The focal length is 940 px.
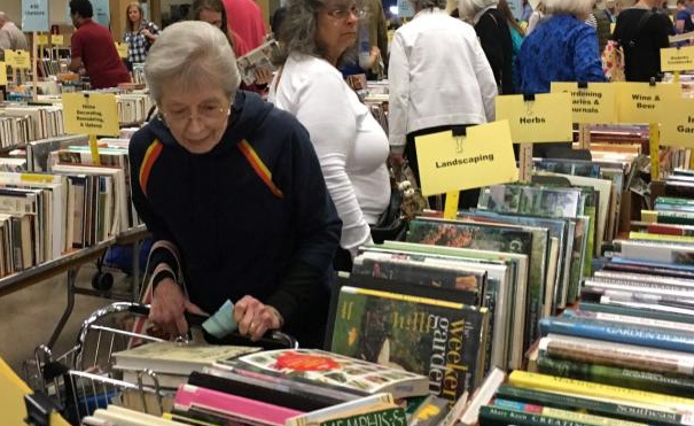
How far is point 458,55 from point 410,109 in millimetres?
333

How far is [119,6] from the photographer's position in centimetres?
1200

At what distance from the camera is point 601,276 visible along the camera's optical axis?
214cm

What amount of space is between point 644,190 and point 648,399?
1924mm

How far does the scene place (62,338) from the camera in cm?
499

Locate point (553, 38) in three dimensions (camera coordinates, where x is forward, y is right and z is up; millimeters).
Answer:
(5059, 1087, 923)

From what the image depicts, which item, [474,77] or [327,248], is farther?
[474,77]

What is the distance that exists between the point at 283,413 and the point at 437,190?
1.25m

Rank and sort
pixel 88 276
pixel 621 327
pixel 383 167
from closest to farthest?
pixel 621 327
pixel 383 167
pixel 88 276

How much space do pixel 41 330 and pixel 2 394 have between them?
4.39 m

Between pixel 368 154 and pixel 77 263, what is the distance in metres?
1.72

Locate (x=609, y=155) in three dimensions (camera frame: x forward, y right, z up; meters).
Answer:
(3.55, 0.97, 0.21)

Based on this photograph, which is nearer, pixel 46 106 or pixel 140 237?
pixel 140 237

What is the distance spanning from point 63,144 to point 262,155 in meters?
2.90

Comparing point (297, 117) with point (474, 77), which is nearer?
point (297, 117)

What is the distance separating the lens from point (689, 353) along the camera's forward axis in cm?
169

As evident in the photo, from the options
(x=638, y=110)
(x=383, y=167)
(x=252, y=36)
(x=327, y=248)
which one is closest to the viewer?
(x=327, y=248)

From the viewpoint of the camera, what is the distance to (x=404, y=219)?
321 cm

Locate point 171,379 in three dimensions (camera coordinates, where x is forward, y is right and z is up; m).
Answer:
(1.64, -0.31, -0.30)

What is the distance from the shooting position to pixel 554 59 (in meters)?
5.05

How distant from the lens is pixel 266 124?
2.17m

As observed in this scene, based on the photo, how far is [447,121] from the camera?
14.1 feet

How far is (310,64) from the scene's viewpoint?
107 inches
